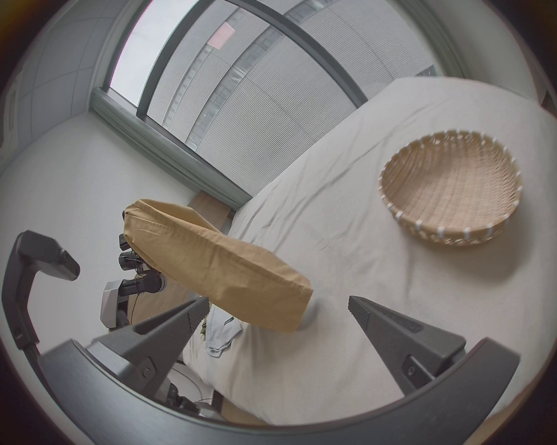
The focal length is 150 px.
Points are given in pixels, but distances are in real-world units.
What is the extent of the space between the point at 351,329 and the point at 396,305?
0.308ft

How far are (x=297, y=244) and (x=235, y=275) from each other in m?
0.305

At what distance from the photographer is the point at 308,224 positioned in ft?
1.745

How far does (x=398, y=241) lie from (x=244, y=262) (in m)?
0.302

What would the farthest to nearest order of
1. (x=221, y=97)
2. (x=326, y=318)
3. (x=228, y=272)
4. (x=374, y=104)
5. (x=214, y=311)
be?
(x=221, y=97), (x=374, y=104), (x=214, y=311), (x=326, y=318), (x=228, y=272)

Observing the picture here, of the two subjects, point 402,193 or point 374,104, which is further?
point 374,104

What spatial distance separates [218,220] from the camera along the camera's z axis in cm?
145.8

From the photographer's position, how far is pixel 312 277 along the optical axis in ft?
1.255

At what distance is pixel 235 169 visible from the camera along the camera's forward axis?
1.478 meters

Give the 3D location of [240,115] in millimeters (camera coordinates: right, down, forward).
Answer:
(-327, -947, 1129)

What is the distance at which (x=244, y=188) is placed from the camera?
1.618 metres

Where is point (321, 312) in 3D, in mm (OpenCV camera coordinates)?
(98, 199, 298)

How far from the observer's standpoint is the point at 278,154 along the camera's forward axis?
4.386ft

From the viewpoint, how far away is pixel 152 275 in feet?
1.083

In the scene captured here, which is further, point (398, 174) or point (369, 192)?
point (369, 192)

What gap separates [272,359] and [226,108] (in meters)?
1.634

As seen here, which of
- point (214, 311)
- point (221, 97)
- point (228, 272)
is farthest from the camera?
point (221, 97)

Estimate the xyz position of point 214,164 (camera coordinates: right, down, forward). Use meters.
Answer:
(-0.672, -0.623, 1.464)

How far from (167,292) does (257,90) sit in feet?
5.513

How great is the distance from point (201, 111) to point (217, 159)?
1.645 feet

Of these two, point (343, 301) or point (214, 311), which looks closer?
point (343, 301)

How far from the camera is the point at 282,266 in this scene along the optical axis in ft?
0.893

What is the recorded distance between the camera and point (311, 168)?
32.43 inches
